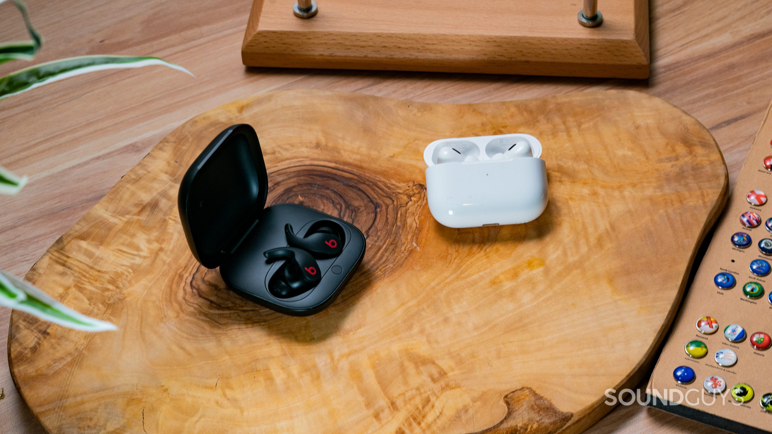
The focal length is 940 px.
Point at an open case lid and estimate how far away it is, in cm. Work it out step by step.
Pixel: (223, 193)
Edges: (201, 264), (245, 124)
Size in pixels = √((245 − 201)² + (264 − 124)²) = 147 px
Real size ≈ 7.1 cm
Depth = focal length × real size ÷ size in pixels = 940 × 7.1 ÷ 147 = 45.4 cm
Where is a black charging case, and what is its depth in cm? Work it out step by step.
Pixel: (255, 225)
Edges: (193, 162), (330, 303)
Size in pixels = √((330 − 193)² + (303 − 162)²) = 197 px
Real size ≈ 9.6 cm
Depth = focal length × real size ÷ size in pixels = 940 × 9.6 ÷ 197 = 45.8 cm
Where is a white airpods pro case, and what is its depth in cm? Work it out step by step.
Pixel: (485, 180)
Edges: (427, 181), (546, 178)
Size in pixels = √((546 − 427)² + (181 − 178)²) = 119 px
Real size ≈ 6.0 cm
Depth = focal length × real size ÷ size in pixels = 940 × 6.0 ÷ 119 = 47.4 cm
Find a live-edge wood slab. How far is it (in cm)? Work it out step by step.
Pixel: (404, 290)
Edges: (9, 344), (712, 220)
Size in pixels = √((712 − 9)² + (344 − 220)²) = 714 px
Real size ≈ 35.5 cm
Depth = focal length × real size ÷ size in pixels = 940 × 35.5 ÷ 714 = 46.7 cm
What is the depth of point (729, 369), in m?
0.445
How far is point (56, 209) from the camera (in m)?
0.545
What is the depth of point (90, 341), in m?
0.457
